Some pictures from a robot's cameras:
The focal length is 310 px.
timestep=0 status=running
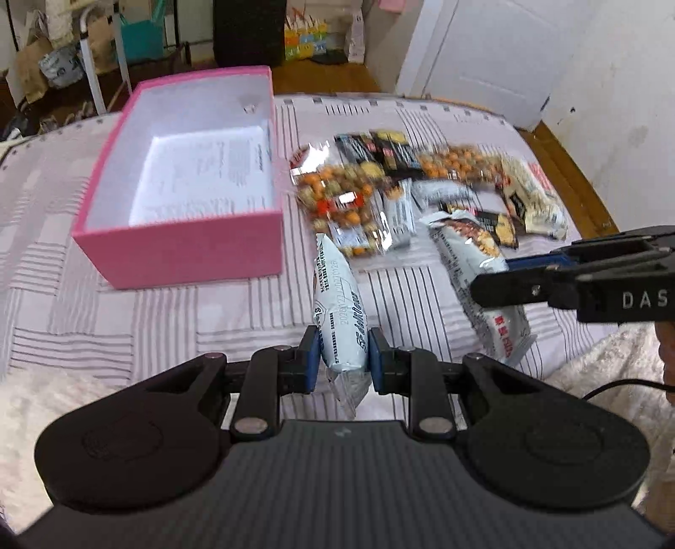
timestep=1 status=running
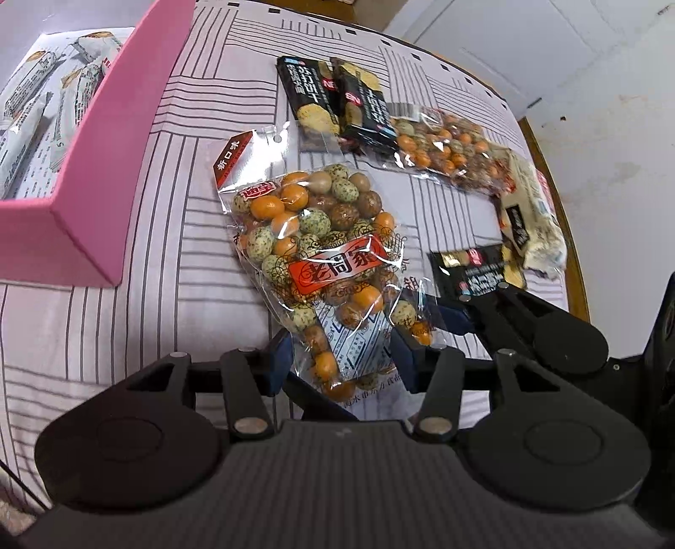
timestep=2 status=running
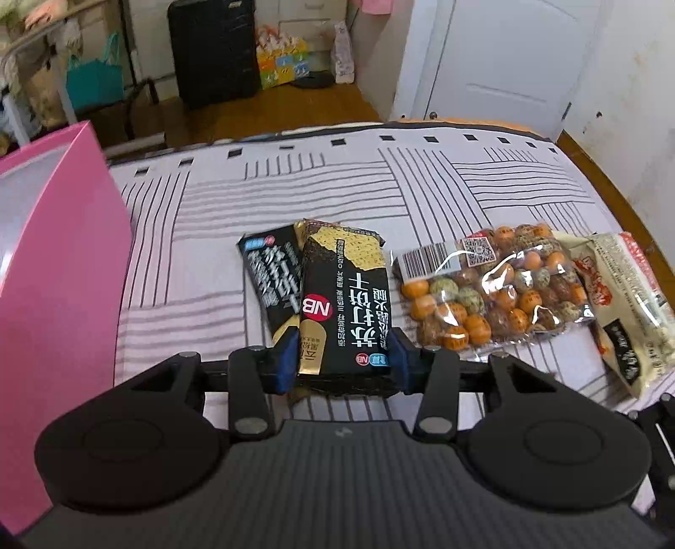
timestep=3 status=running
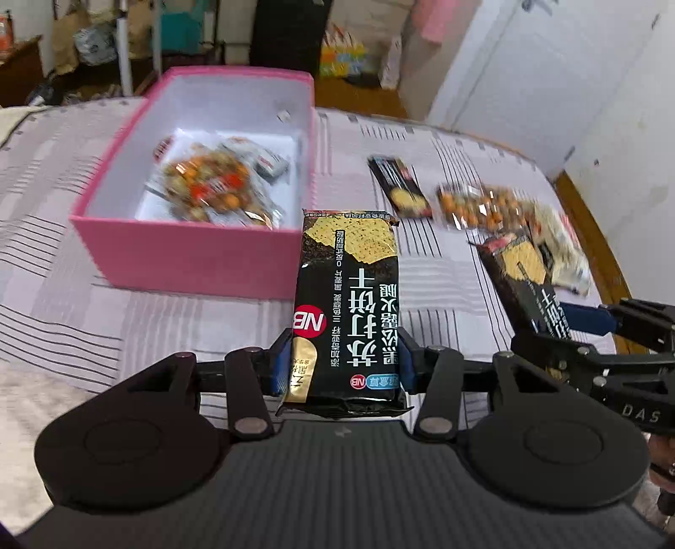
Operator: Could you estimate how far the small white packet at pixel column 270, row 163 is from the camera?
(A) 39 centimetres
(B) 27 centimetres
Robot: (A) 39 centimetres
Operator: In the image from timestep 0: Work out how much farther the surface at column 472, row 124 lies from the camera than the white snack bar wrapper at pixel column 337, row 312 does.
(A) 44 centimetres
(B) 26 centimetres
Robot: (A) 44 centimetres
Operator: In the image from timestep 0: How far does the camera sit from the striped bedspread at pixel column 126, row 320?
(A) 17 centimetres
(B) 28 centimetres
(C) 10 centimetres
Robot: (B) 28 centimetres
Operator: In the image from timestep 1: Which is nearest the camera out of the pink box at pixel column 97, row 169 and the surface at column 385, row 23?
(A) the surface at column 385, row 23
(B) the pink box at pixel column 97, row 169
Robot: (B) the pink box at pixel column 97, row 169
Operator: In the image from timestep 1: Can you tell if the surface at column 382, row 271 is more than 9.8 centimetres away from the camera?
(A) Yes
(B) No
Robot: (A) Yes
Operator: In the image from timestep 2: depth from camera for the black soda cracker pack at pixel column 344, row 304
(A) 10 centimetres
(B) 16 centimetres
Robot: (B) 16 centimetres
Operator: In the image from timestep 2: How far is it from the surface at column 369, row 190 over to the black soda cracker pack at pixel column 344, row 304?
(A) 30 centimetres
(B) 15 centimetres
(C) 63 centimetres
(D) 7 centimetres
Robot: (B) 15 centimetres
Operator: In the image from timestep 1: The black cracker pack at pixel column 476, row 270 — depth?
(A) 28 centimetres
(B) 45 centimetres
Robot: (A) 28 centimetres
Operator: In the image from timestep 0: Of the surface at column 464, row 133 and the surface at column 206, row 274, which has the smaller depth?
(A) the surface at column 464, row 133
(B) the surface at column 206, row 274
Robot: (B) the surface at column 206, row 274
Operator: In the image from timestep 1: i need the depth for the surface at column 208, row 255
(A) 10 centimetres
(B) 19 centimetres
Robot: (B) 19 centimetres
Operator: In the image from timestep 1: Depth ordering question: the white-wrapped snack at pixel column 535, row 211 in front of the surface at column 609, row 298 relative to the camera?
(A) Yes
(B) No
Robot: (A) Yes
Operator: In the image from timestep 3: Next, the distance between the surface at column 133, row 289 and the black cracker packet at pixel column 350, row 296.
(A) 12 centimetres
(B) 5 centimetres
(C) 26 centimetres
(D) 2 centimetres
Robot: (C) 26 centimetres
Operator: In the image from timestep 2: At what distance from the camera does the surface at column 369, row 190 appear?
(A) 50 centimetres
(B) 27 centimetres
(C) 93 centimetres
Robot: (B) 27 centimetres
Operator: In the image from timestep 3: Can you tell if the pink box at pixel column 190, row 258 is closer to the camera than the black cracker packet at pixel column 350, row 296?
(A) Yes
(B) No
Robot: (B) No
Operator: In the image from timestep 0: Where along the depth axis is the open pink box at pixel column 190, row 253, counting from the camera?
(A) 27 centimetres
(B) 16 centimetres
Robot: (A) 27 centimetres
